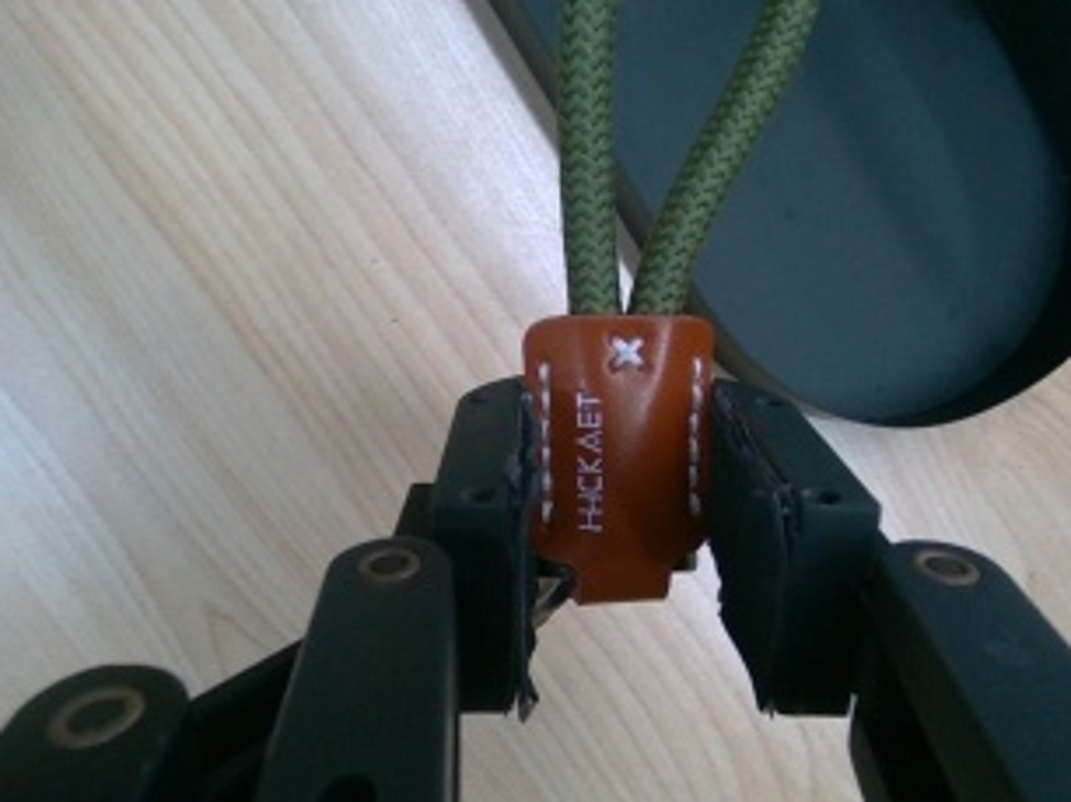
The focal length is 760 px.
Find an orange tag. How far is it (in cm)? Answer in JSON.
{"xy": [614, 365], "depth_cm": 9.3}
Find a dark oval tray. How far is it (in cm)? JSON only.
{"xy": [915, 260], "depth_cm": 26.0}
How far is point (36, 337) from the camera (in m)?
0.23
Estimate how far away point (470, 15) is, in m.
0.25
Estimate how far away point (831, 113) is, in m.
0.26
